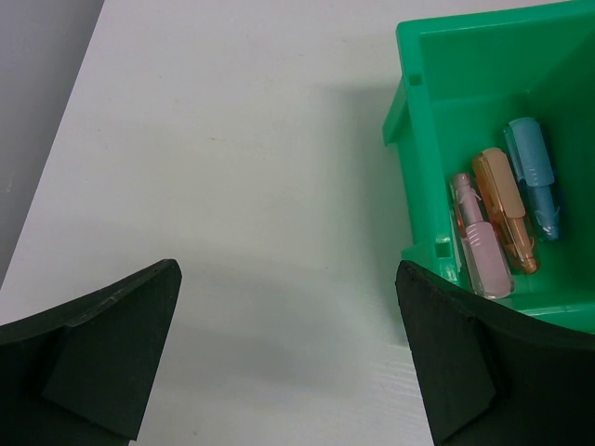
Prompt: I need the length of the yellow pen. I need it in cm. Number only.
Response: 8.4

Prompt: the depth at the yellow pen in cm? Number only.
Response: 23.4

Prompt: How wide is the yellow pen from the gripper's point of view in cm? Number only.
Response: 2.1

